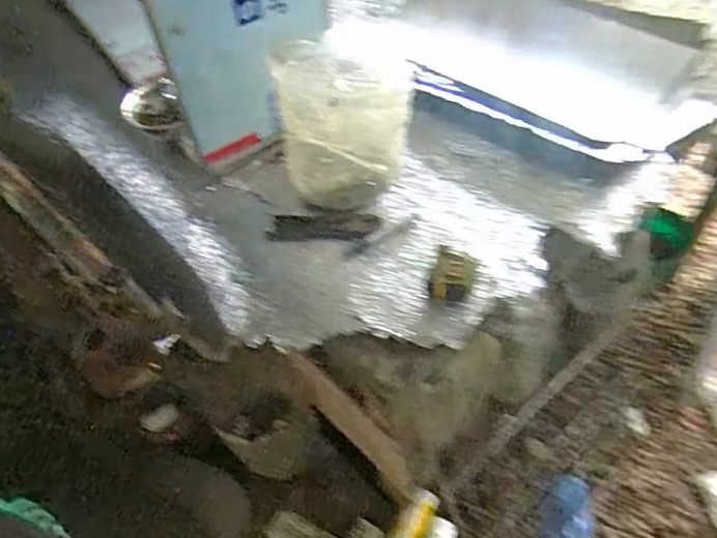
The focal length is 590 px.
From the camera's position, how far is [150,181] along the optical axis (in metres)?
1.057

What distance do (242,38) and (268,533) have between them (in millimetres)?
876

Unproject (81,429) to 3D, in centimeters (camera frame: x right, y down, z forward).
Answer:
(-55.1, 32.0, 117.6)

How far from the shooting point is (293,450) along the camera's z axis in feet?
3.820

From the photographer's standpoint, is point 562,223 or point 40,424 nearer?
point 562,223

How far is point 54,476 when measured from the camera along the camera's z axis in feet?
3.793

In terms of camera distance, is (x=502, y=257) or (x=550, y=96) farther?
(x=550, y=96)

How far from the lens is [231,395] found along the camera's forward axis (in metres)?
1.159

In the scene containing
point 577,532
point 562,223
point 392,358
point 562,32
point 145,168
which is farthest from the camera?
point 577,532

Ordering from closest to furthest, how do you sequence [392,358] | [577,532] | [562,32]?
[392,358], [562,32], [577,532]

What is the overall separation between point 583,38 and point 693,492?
1152mm

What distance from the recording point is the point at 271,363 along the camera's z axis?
3.740ft

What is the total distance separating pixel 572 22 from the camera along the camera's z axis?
3.926ft

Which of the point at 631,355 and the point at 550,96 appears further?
the point at 631,355

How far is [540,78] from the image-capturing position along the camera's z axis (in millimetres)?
1256

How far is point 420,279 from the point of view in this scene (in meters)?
0.845

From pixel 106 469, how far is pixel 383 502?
1.810 feet

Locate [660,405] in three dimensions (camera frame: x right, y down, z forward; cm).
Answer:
(84.6, 38.2, 165.7)

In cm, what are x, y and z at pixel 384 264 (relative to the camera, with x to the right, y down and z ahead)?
(3.9, -0.7, 86.9)

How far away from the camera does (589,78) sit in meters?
1.222

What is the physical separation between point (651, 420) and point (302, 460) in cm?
103.0

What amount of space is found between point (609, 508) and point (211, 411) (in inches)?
39.83

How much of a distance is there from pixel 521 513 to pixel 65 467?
3.461 feet
